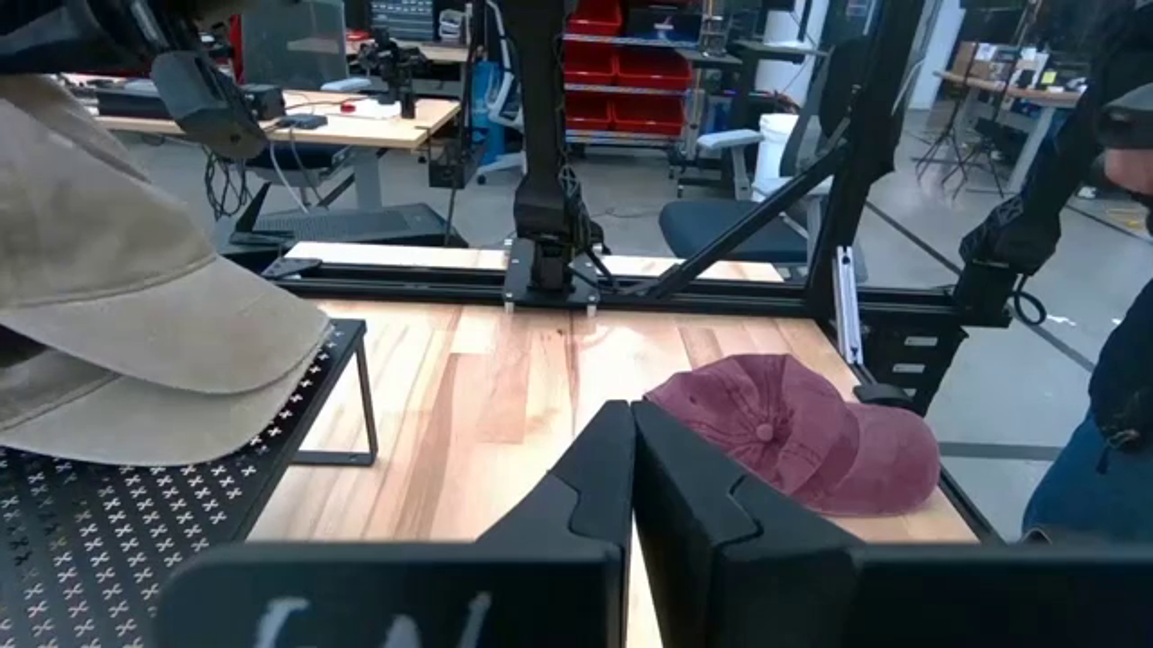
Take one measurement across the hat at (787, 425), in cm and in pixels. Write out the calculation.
Actual size ~ 24.1 cm
Opposite edges: (676, 374), (931, 492)
Apparent size = sqrt((931 - 676)**2 + (492 - 374)**2) = 281 px
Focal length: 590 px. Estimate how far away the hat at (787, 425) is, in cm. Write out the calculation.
Depth = focal length * actual size / apparent size = 590 * 24.1 / 281 = 50.6 cm
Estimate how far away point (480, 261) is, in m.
0.893
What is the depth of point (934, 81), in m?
4.476
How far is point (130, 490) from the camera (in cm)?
29.5
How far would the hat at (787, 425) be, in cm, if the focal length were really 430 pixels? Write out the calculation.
Depth = focal length * actual size / apparent size = 430 * 24.1 / 281 = 36.9 cm
